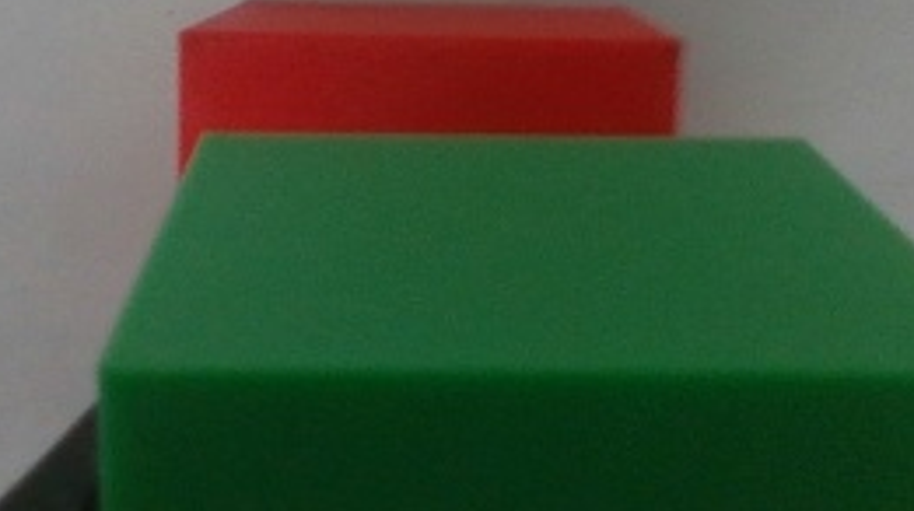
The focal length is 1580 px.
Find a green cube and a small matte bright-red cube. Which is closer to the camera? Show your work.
Green cube: pixel (576, 418), depth ≈ 10.0 cm
Small matte bright-red cube: pixel (295, 68), depth ≈ 17.4 cm
Comparison: 10.0 < 17.4
Closer to the camera: green cube
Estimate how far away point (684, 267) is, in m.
0.119
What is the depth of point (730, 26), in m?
0.211
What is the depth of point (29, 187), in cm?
21.3
